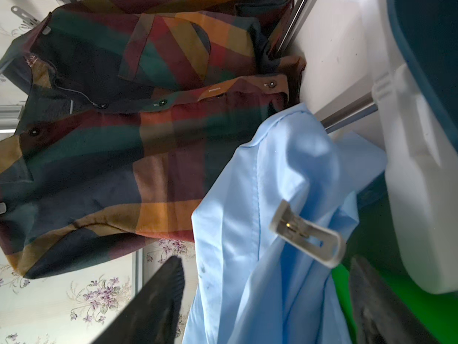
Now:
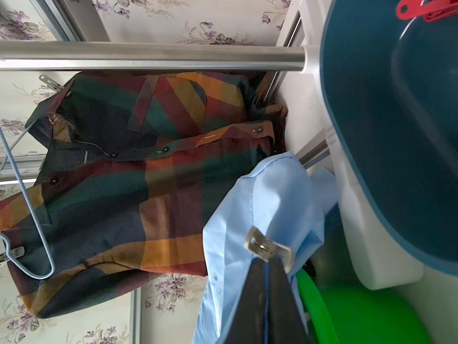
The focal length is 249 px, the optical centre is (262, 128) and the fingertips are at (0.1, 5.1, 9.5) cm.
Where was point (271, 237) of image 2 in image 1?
[298, 214]
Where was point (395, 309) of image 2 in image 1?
out of view
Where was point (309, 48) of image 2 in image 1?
out of view
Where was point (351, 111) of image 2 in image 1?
[435, 43]
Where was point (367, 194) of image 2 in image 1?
out of view
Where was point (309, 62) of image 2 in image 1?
out of view
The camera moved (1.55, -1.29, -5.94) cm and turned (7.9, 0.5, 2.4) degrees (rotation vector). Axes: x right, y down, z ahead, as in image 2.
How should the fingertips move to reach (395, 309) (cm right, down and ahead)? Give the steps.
Same point in image 1: out of view, so can't triangulate
Depth ≈ 18.8 cm
Right of the camera ≈ 10.0 cm
Down from the camera ≈ 12.7 cm
Offset = (right, down, depth) - fingertips = (10.0, 12.7, 18.8) - (0.1, 5.1, 9.5) = (9.9, 7.6, 9.3) cm
Between the fingers? no
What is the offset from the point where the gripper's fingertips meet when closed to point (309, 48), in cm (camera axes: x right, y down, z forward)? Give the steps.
Same point in image 1: out of view, so can't triangulate
Depth ≈ 24.5 cm
Right of the camera ≈ 4.6 cm
Down from the camera ≈ -7.3 cm
Offset = (right, down, depth) - fingertips = (4.6, -7.3, 24.5) - (0.1, 5.1, 9.5) = (4.5, -12.4, 15.0) cm
Between the fingers? no
